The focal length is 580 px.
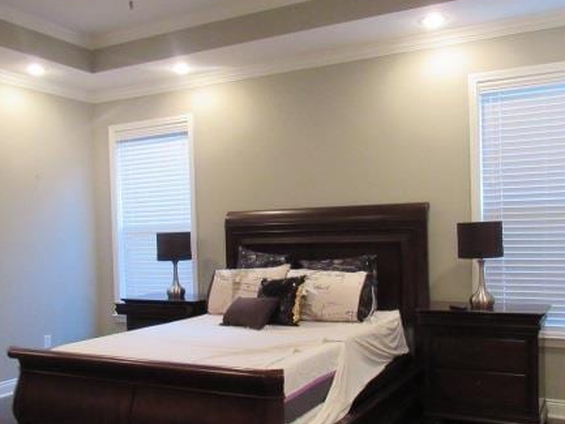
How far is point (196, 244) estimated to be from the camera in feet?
17.9

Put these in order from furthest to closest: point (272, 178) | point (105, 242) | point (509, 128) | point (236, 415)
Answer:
point (105, 242) > point (272, 178) > point (509, 128) > point (236, 415)

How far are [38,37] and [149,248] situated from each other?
82.7 inches

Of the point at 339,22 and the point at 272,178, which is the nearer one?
the point at 339,22

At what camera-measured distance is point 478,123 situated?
427 centimetres

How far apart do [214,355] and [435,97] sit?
2610mm

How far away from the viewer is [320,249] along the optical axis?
4.67m

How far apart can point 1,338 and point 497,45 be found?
15.2ft

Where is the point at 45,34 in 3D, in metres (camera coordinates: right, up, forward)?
(-1.95, 1.45, 4.94)

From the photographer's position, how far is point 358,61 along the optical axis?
15.5ft

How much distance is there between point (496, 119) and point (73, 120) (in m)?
3.96

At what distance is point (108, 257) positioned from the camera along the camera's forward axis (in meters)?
5.97

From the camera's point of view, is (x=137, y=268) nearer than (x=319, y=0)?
No

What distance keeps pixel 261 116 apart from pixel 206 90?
0.66m

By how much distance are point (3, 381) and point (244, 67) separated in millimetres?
3429

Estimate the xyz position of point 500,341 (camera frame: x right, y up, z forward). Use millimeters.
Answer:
(1409, -835, 3678)

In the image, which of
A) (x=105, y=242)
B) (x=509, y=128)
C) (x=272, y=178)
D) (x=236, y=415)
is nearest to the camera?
(x=236, y=415)

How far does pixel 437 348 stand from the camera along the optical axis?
3.86 m

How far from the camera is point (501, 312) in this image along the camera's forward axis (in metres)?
3.63

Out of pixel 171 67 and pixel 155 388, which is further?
pixel 171 67

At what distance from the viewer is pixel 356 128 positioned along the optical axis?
15.4ft

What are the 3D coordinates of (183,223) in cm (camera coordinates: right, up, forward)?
(-95, -12, 558)

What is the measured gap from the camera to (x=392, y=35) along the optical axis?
4.47 meters
